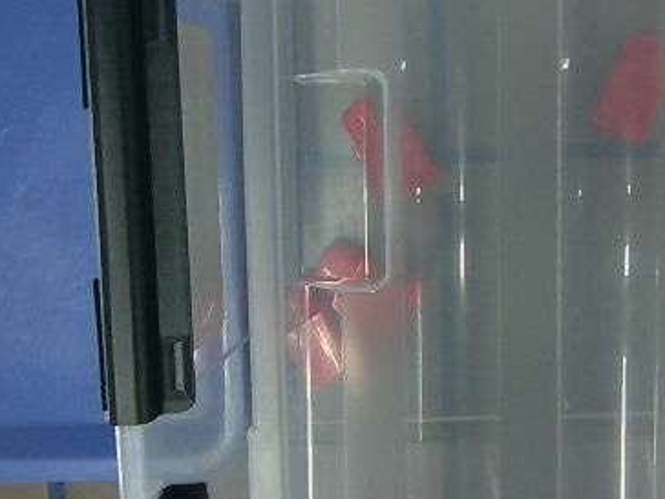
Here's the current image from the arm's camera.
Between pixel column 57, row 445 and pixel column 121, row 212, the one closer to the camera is pixel column 121, row 212.
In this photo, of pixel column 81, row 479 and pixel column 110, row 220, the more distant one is pixel column 81, row 479.
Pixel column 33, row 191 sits 50 cm from the camera.
